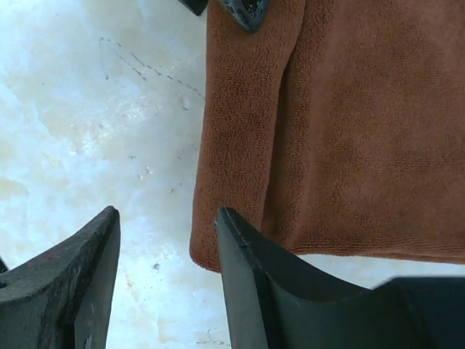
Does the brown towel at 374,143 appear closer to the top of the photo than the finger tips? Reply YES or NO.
YES.
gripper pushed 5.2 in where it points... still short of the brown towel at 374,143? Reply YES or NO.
NO
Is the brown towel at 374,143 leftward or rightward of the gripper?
Hmm, right.
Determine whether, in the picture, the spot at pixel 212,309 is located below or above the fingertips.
In the picture, the spot at pixel 212,309 is below the fingertips.
